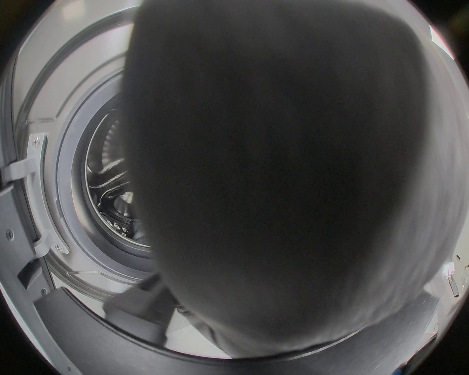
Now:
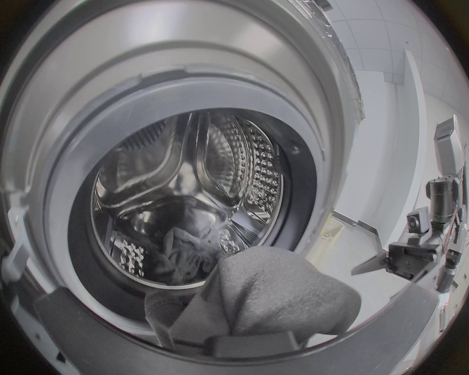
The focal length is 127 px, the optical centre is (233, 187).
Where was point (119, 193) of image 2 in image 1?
[104, 173]
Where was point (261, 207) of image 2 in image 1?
hidden
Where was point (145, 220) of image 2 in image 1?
[129, 201]
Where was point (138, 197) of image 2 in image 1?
[122, 175]
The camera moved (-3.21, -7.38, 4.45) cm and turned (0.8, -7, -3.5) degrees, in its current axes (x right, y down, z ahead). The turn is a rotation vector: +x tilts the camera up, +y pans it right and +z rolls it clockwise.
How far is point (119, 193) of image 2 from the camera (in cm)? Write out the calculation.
Same point in image 1: (104, 173)
Lens distortion: too large to triangulate
Estimated depth ~ 25.8 cm
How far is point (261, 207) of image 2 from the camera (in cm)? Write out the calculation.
Same point in image 1: hidden, so can't triangulate
Estimated depth ~ 42.5 cm
